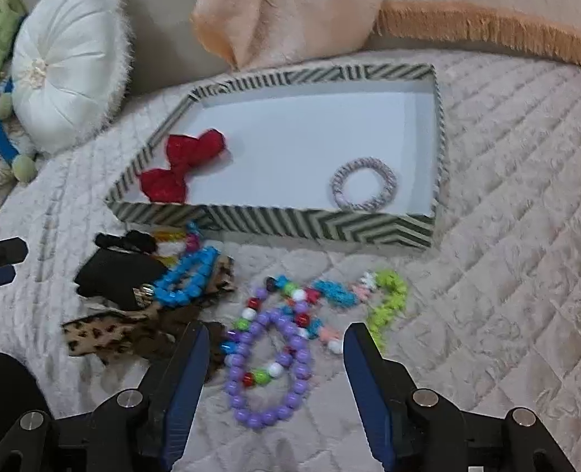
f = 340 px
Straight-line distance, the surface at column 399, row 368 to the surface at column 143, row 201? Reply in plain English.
From the surface at column 399, row 368 to the surface at column 143, row 201 it is 0.356 metres.
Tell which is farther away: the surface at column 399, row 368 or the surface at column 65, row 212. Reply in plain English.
Looking at the surface at column 399, row 368 and the surface at column 65, row 212, the one further back is the surface at column 65, row 212.
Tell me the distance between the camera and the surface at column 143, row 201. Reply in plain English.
The distance between the lens and the surface at column 143, row 201 is 0.373 metres.
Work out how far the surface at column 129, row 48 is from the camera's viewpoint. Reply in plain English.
The camera is separated from the surface at column 129, row 48 by 0.518 metres.
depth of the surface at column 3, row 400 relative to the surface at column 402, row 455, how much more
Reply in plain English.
The depth of the surface at column 3, row 400 exceeds that of the surface at column 402, row 455 by 0.171 metres.
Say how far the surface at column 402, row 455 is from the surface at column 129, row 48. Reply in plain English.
As the crow flies, the surface at column 402, row 455 to the surface at column 129, row 48 is 0.683 metres.
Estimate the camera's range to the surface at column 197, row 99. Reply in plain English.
The camera's distance to the surface at column 197, row 99 comes out to 0.461 metres.
